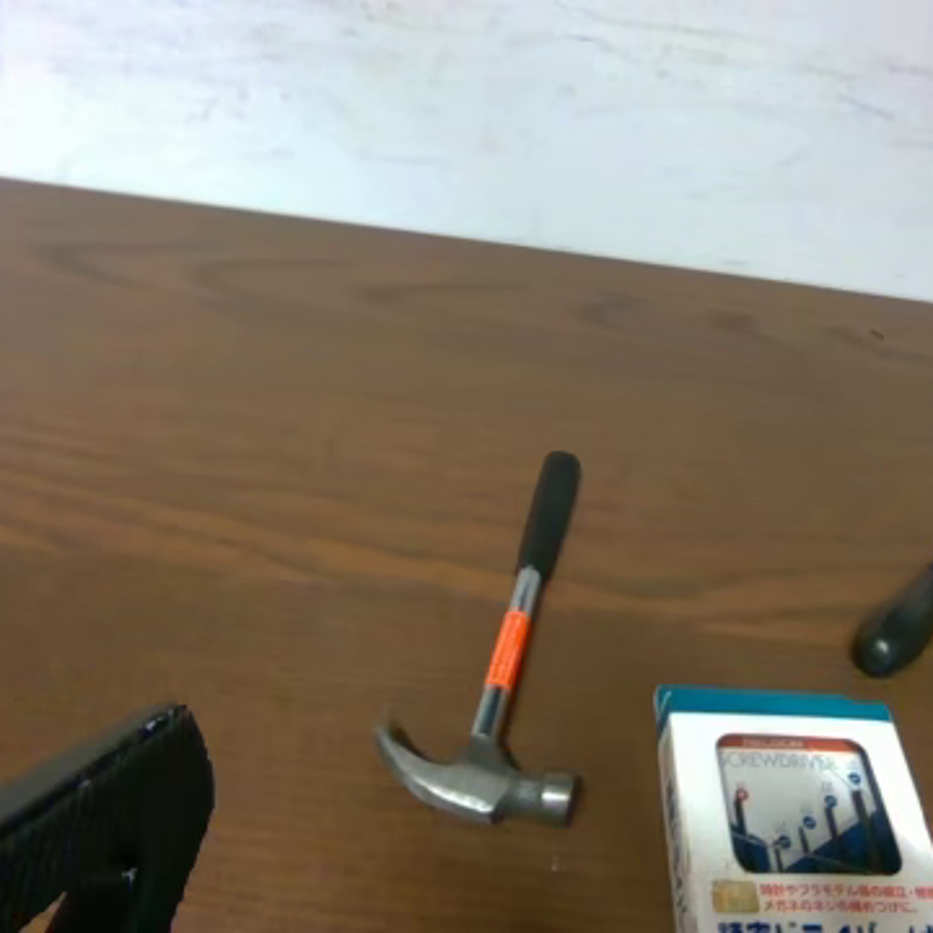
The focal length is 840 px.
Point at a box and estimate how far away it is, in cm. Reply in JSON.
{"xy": [804, 856], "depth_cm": 23.7}
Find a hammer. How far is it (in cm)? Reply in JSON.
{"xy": [480, 789], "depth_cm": 25.3}
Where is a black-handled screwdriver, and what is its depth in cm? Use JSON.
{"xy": [895, 633], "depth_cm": 31.7}
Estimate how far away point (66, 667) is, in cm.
28.0
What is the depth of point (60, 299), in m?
0.466
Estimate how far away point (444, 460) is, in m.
0.396
